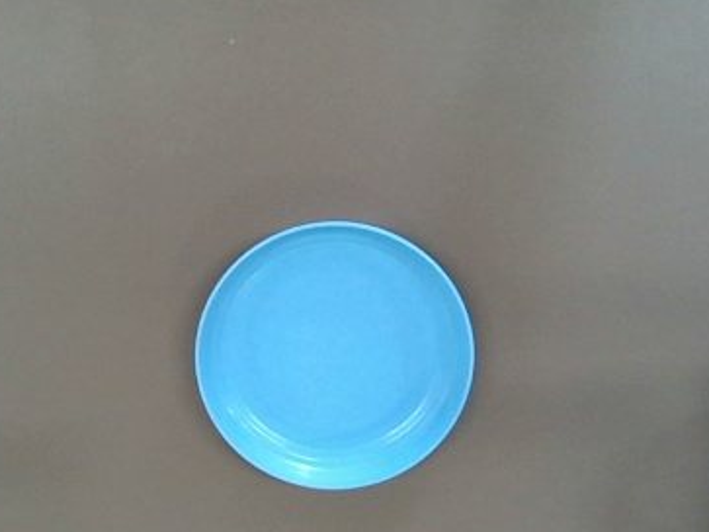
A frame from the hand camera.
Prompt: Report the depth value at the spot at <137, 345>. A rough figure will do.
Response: about 551 millimeters

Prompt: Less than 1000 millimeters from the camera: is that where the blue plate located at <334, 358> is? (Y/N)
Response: Y

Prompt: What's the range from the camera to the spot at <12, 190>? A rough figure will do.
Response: about 527 millimeters

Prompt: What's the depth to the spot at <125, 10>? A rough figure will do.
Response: about 513 millimeters

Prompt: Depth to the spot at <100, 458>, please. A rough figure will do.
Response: about 563 millimeters

